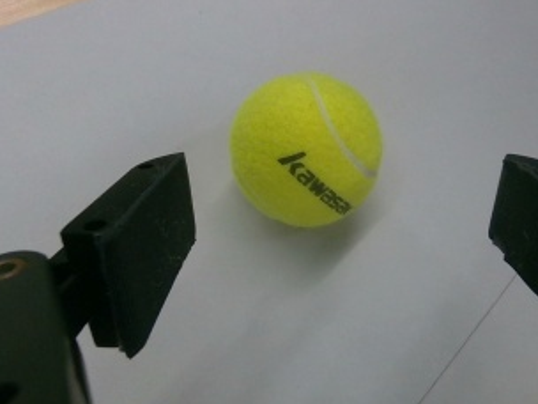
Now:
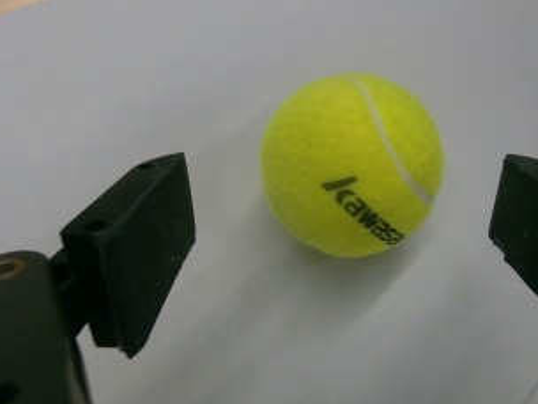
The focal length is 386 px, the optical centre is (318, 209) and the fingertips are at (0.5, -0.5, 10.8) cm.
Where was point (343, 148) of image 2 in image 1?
[294, 129]
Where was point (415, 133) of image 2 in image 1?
[353, 118]
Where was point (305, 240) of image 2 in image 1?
[268, 212]
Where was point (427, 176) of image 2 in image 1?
[365, 153]
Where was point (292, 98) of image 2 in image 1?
[254, 92]
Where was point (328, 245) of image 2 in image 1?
[287, 214]
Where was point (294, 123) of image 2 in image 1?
[255, 111]
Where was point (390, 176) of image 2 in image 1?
[332, 151]
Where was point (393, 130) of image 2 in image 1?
[335, 115]
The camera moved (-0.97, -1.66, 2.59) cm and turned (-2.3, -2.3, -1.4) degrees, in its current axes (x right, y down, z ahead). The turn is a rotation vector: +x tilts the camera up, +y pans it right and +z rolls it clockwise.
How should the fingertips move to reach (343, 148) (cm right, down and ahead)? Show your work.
Same point in image 1: (294, 129)
Lens distortion: small
Corrected for the turn = (294, 129) rotated by (2.3, 2.3, 1.4) degrees = (312, 112)
Disparity in y = 112 - 148 = -36 px
Pixels from centre = 112 - 209 = -97 px
Depth = (focal length * move down - pixels from centre * move ahead) / disparity = (386 * (-1.66) - (-97) * 2.59) / (-36) = (-640.76 - (-251.23)) / (-36) = -389.53 / (-36) = 10.8 cm
Right of the camera = (x - centre x) * depth / focal length = (343 - 318) * 10.8 / 386 = 0.7 cm
Down from the camera = (y - centre y) * depth / focal length = (148 - 209) * 10.8 / 386 = -1.7 cm
From the fingertips = (right, down, depth) - fingertips = (0.7, -1.7, 10.8) - (0.5, -0.5, 10.8) = (0.2, -1.2, 0.0) cm
Between the fingers? maybe
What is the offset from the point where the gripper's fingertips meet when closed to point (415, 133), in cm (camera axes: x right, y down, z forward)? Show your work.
Same point in image 1: (353, 118)
Lens distortion: small
Corrected for the turn = (353, 118) rotated by (2.3, 2.3, 1.4) degrees = (372, 102)
Disparity in x = 372 - 415 = -43 px
Pixels from centre = 372 - 318 = 54 px
Depth = (focal length * move right - pixels from centre * move ahead) / disparity = (386 * (-0.97) - 54 * 2.59) / (-43) = (-374.42 - 139.86) / (-43) = -514.28 / (-43) = 12.0 cm
Right of the camera = (x - centre x) * depth / focal length = (415 - 318) * 12.0 / 386 = 3.0 cm
Down from the camera = (y - centre y) * depth / focal length = (133 - 209) * 12.0 / 386 = -2.4 cm
From the fingertips = (right, down, depth) - fingertips = (3.0, -2.4, 12.0) - (0.5, -0.5, 10.8) = (2.5, -1.9, 1.2) cm
Between the fingers? no
